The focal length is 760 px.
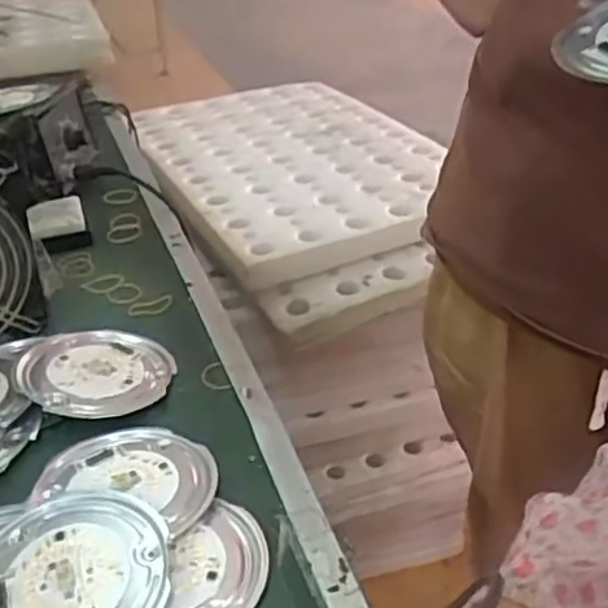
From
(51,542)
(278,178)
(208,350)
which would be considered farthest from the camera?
(278,178)

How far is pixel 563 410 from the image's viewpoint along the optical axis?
1.903ft

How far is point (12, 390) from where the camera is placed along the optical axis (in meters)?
0.505

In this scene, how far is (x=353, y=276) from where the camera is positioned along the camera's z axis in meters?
0.889

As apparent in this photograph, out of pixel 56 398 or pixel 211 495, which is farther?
pixel 56 398

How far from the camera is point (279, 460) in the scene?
1.488ft

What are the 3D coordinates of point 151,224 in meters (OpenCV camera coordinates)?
(-0.147, -0.076, 0.736)

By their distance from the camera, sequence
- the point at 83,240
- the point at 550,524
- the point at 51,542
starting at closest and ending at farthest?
the point at 550,524 → the point at 51,542 → the point at 83,240

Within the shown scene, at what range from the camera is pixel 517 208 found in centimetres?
54.0

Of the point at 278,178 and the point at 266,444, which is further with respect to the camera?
the point at 278,178

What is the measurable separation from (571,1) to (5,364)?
442mm

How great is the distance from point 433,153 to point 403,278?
0.246m

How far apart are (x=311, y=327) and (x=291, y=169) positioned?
11.73 inches

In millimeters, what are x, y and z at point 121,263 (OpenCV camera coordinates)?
(-163, -35, 679)

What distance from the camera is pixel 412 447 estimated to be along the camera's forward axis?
1131mm

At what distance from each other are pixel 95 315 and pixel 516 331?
12.88 inches

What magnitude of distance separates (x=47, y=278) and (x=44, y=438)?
0.463 ft

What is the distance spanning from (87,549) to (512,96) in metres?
0.393

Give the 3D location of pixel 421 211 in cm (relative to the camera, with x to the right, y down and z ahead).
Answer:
(14.2, -11.0, 92.8)

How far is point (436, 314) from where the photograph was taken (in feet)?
2.275

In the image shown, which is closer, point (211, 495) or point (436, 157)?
point (211, 495)

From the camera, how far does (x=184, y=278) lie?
640 millimetres

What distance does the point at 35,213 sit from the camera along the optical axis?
70.8 cm
